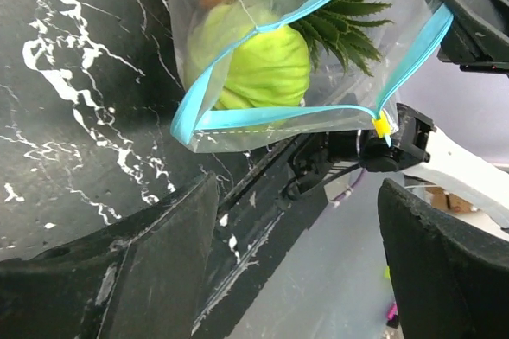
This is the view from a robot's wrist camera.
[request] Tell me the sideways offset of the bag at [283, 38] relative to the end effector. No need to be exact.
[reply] left by 10 mm
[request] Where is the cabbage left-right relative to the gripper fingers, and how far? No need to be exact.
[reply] left by 19 mm
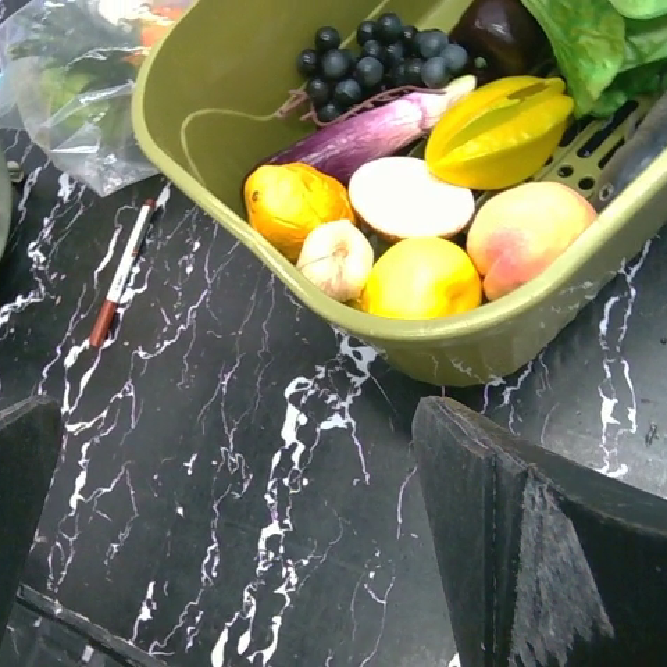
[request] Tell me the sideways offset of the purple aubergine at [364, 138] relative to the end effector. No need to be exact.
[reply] right by 78 mm
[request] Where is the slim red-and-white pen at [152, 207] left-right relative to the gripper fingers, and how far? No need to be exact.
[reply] left by 91 mm
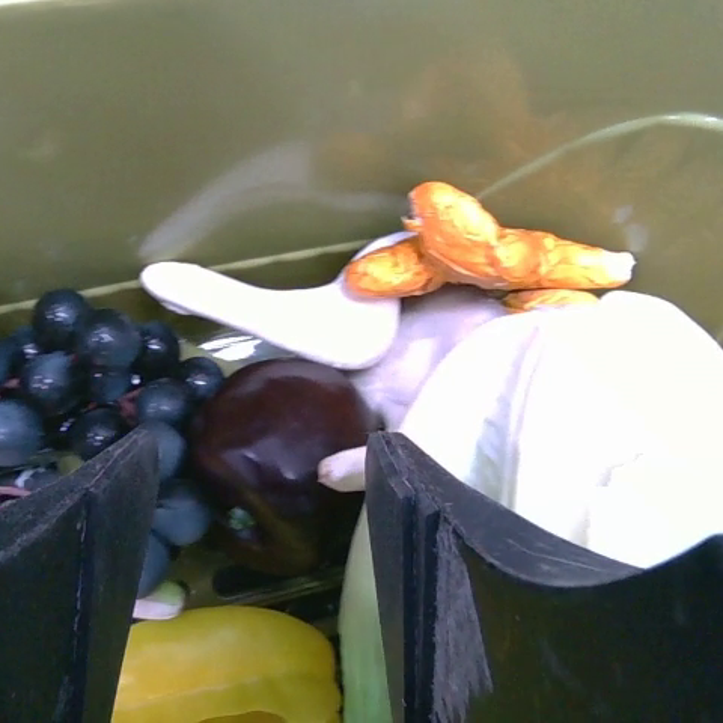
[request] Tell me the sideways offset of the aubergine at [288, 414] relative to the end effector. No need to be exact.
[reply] right by 7 mm
